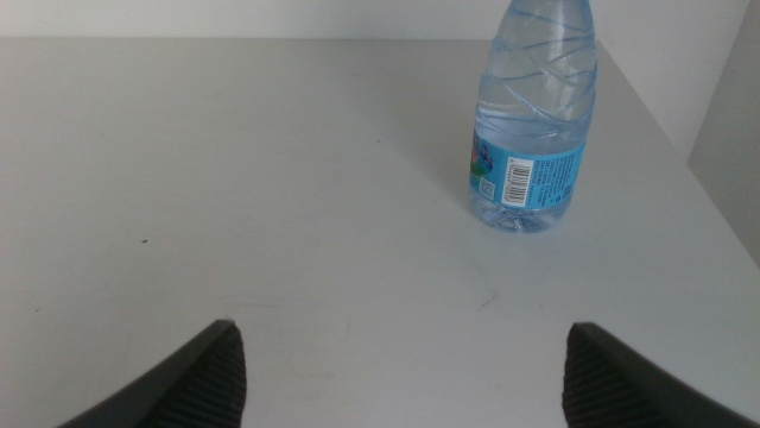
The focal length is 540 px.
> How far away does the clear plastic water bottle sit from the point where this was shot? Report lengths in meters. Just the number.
0.288
